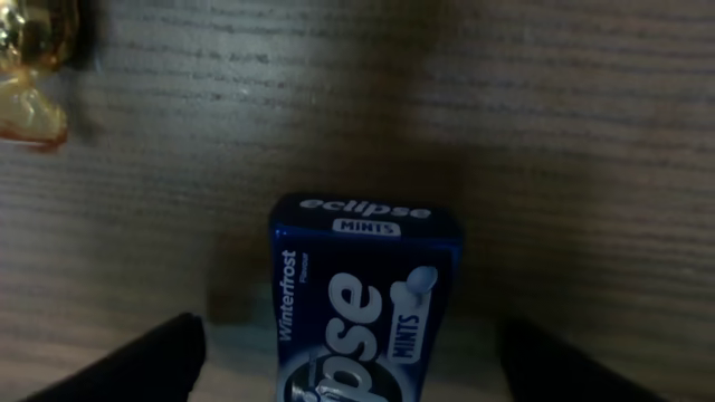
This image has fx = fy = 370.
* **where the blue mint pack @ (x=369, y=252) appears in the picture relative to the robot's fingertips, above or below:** above
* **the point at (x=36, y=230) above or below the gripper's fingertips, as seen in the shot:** above
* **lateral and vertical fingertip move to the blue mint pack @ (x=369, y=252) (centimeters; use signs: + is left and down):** -0.3, -3.4
